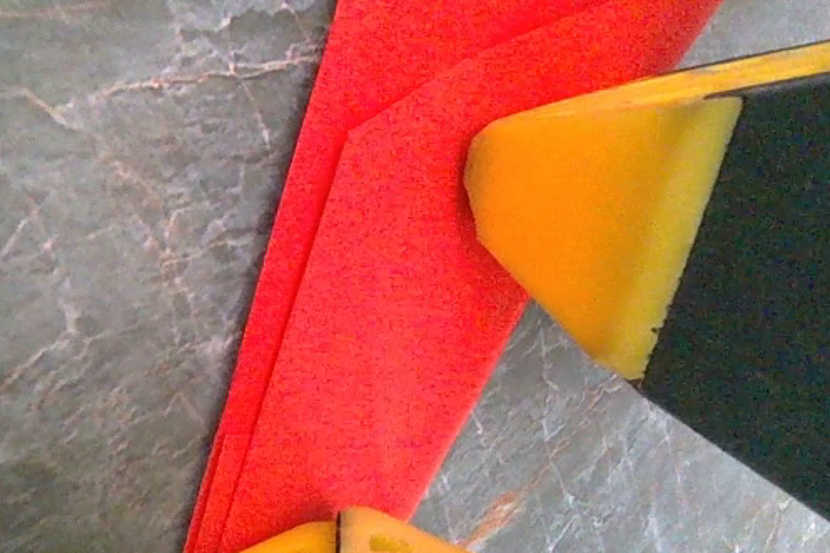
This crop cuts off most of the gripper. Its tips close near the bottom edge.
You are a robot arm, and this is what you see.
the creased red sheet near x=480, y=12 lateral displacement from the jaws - 0.02 metres right.
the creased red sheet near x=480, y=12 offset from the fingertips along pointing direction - 0.04 metres.
